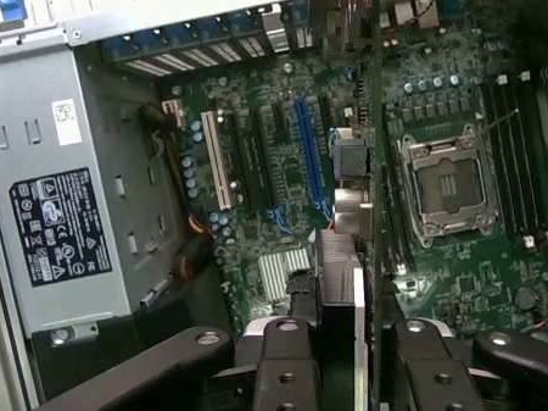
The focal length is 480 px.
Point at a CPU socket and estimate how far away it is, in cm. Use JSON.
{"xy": [449, 188], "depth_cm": 42.7}
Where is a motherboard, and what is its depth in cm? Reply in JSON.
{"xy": [468, 211], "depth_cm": 42.7}
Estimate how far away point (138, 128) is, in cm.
36.3
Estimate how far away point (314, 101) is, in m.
0.424
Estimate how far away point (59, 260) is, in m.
0.285
